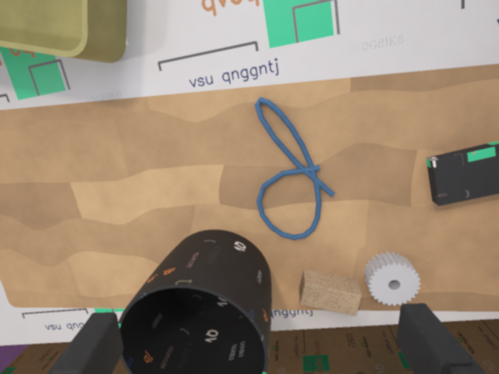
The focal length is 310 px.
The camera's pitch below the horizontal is 71°.
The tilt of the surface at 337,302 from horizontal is 0°.
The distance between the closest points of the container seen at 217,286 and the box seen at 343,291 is 0.030 m.
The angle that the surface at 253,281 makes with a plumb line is 1°.
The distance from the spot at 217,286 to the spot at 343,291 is 0.143 m.
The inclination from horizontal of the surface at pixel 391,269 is 0°.
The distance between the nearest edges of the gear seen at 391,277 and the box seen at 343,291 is 0.008 m.
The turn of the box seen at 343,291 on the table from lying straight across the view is 9°.
